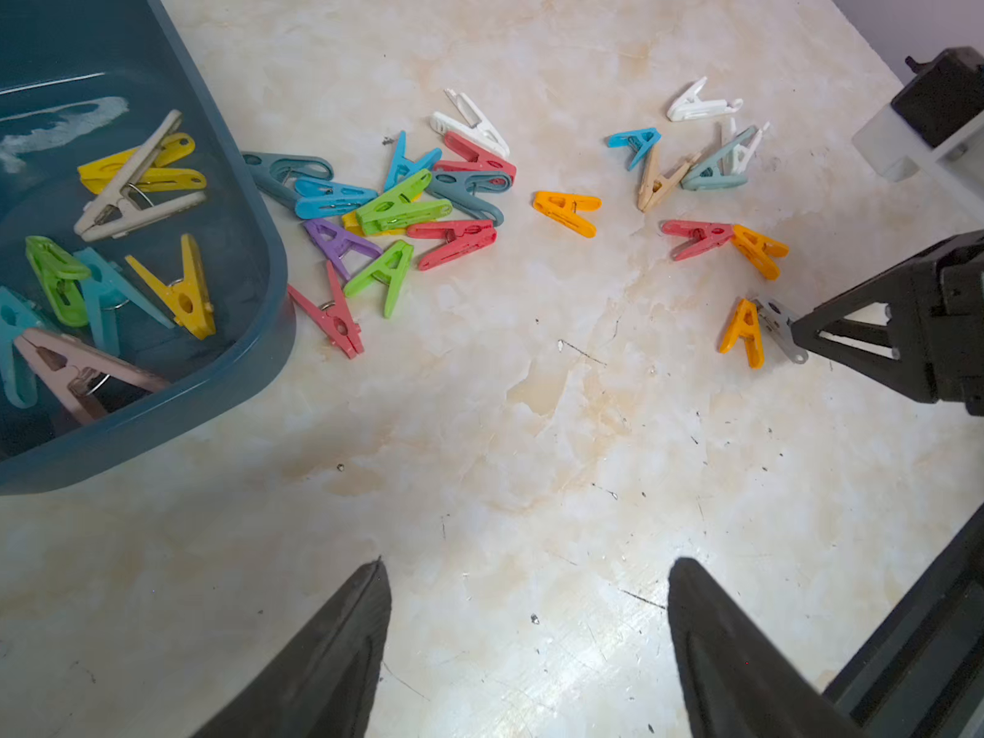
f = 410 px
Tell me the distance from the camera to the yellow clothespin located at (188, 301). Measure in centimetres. about 21.6 centimetres
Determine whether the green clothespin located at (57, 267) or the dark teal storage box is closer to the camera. the green clothespin
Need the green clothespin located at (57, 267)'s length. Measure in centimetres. about 4.8 centimetres
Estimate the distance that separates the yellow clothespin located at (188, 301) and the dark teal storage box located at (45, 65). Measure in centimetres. about 16.3 centimetres
